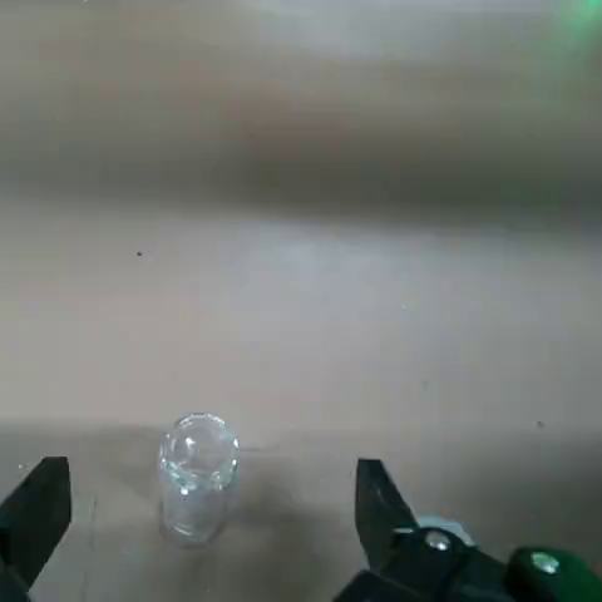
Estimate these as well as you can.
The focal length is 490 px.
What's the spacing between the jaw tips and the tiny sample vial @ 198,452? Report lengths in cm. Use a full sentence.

The tiny sample vial @ 198,452 lies roughly 1.2 centimeters from the fingertips.

